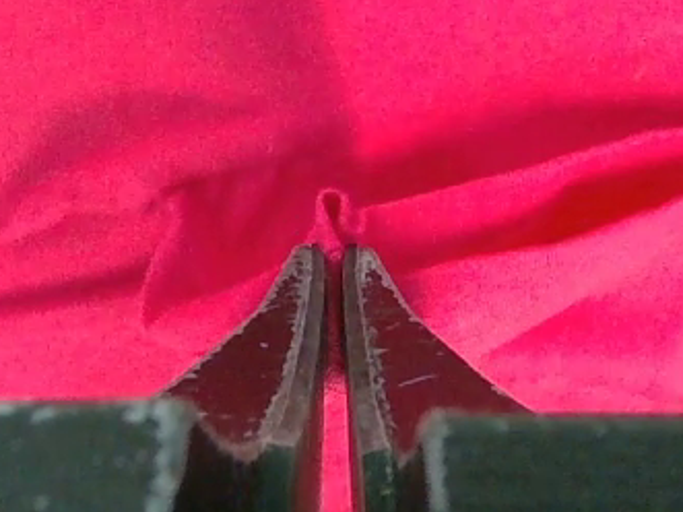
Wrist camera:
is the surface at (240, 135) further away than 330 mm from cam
no
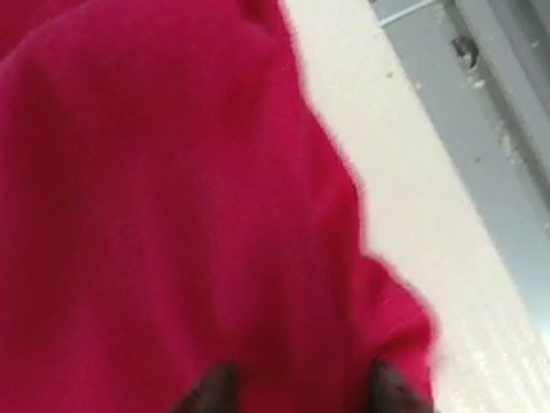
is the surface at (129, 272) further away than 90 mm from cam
yes
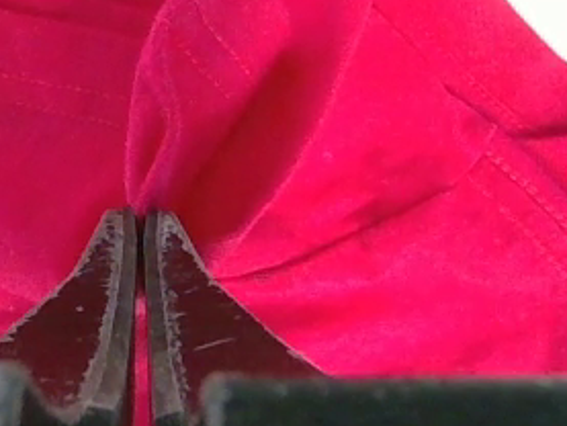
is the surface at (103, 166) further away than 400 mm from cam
no
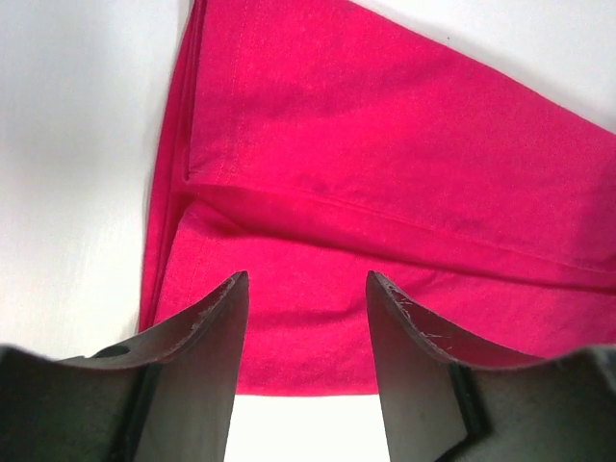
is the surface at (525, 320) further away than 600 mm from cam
no
